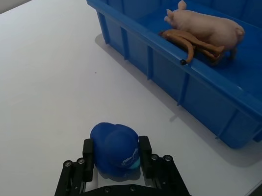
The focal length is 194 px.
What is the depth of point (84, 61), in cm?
27.5
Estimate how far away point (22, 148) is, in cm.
20.5
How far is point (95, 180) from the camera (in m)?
0.172
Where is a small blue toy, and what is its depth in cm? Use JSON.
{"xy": [114, 149], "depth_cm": 15.2}
